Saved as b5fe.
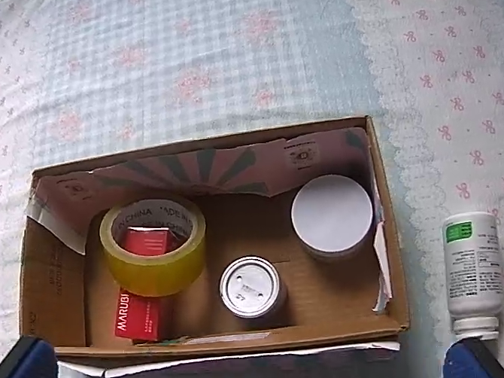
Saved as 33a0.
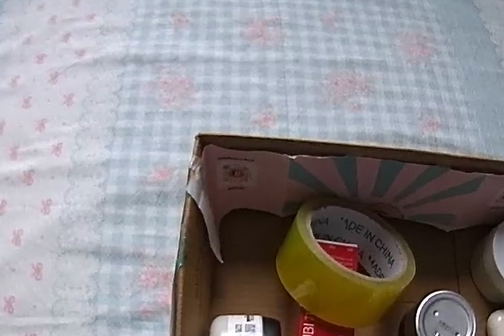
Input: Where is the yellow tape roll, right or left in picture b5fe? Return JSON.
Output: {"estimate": "left"}
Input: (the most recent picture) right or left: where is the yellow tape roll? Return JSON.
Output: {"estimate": "right"}
